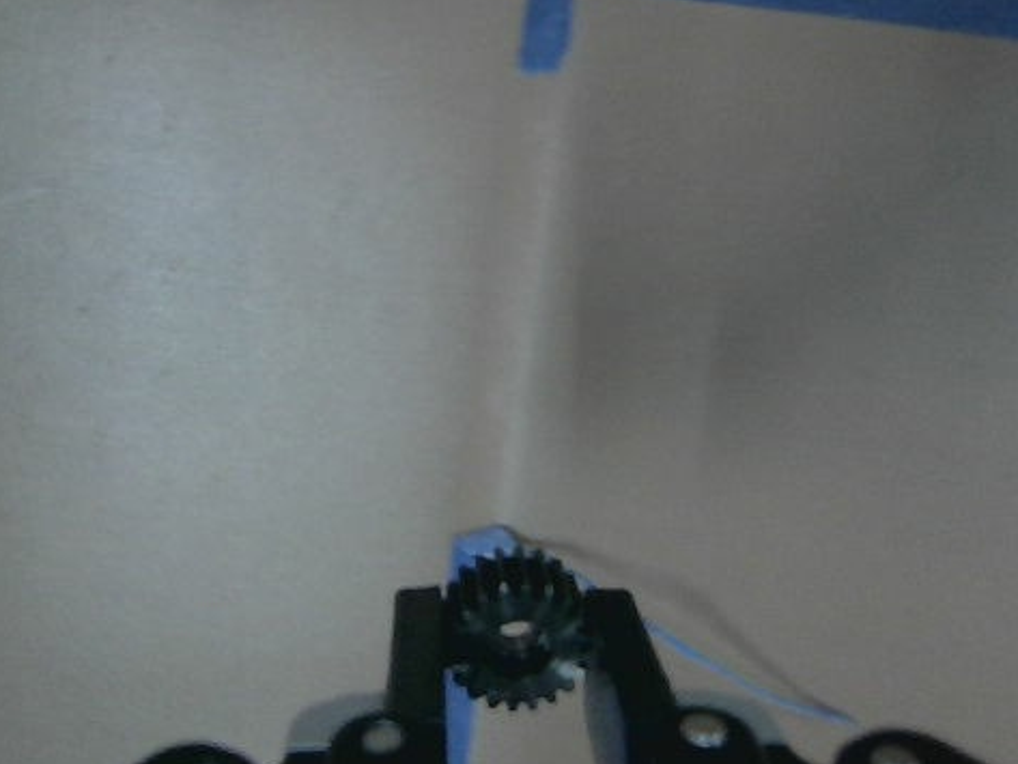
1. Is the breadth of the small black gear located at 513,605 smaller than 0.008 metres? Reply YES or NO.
NO.
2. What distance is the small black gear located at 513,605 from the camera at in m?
0.144
